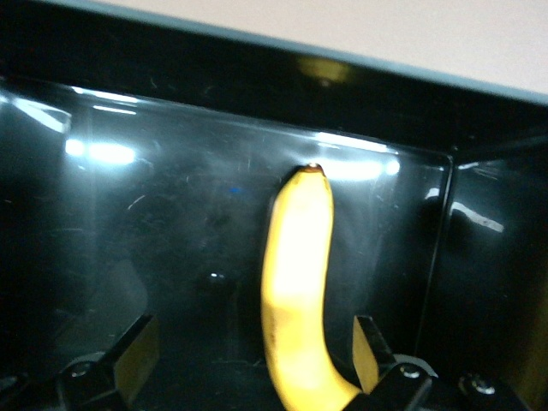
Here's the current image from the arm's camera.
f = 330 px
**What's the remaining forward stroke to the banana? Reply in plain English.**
1.0 inches forward.

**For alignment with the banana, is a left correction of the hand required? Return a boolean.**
false

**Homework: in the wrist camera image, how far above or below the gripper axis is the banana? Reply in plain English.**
1.5 inches down.

